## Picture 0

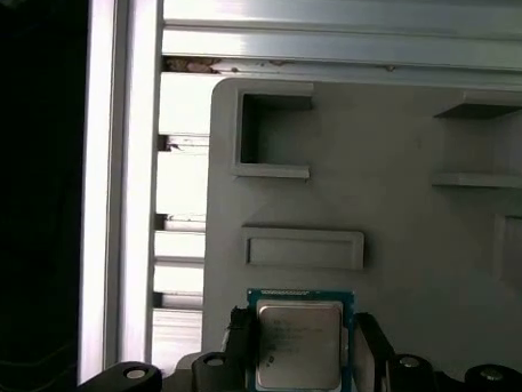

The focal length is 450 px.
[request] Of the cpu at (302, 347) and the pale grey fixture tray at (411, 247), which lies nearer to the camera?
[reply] The cpu
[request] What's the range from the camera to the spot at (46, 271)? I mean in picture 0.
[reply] 111.2 centimeters
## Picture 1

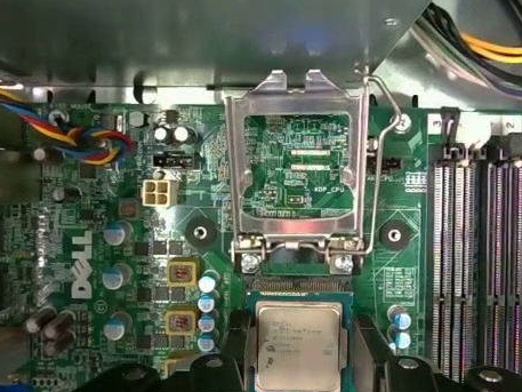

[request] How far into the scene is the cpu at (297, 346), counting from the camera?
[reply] 15.9 centimeters
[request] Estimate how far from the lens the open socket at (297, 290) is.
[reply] 16.2 centimeters
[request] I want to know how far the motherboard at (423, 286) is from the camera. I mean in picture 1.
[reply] 17.3 centimeters
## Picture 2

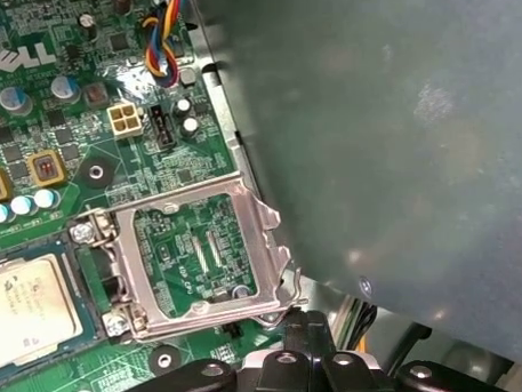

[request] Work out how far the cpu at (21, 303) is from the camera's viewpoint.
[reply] 15.6 centimeters
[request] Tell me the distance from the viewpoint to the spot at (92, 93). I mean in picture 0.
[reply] 23.0 centimeters
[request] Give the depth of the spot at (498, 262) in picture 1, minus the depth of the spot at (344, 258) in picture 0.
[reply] -4.5 centimeters
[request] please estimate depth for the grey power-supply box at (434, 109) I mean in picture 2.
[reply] 7.4 centimeters
